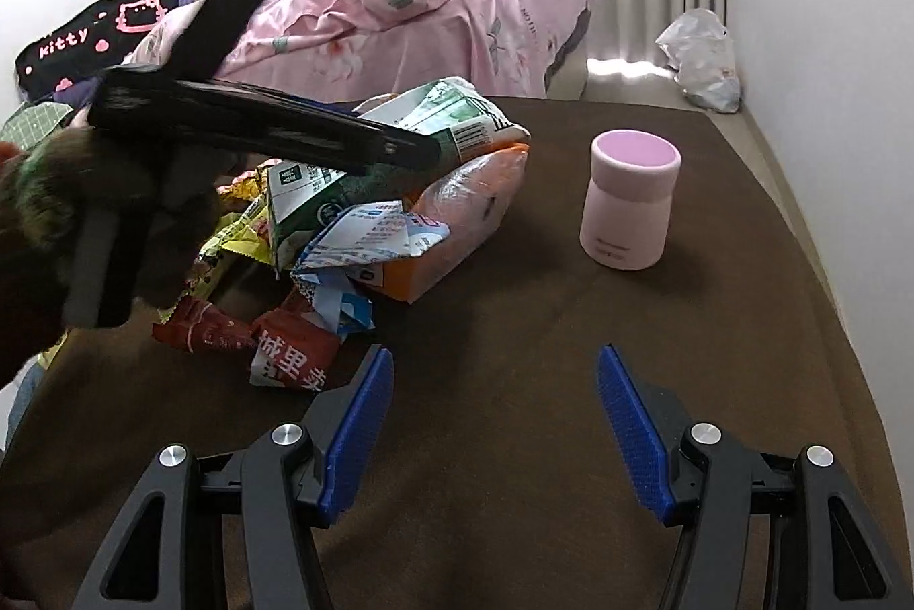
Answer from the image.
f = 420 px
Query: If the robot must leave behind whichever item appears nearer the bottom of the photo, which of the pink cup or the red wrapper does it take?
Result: the pink cup
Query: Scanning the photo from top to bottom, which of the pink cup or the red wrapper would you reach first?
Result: the pink cup
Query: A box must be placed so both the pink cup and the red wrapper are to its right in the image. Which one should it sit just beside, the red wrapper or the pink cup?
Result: the red wrapper
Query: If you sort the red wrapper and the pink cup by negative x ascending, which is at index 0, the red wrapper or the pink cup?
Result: the pink cup
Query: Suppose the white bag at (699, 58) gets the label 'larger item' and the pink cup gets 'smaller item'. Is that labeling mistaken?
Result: no
